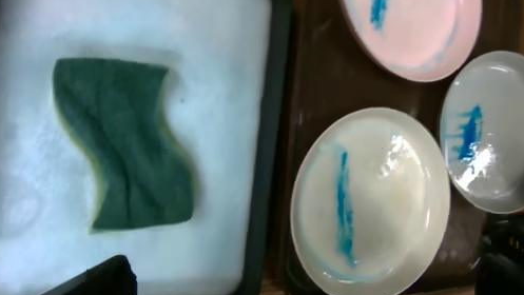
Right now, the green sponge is 7.3 inches from the gripper tips.
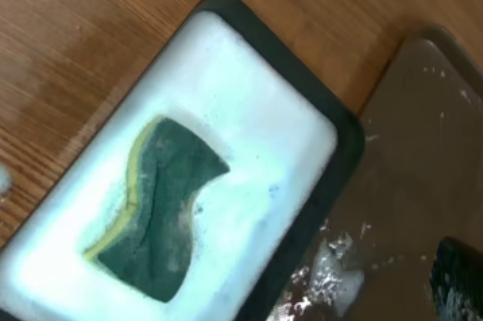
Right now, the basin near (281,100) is 11.3 inches from the gripper tips.
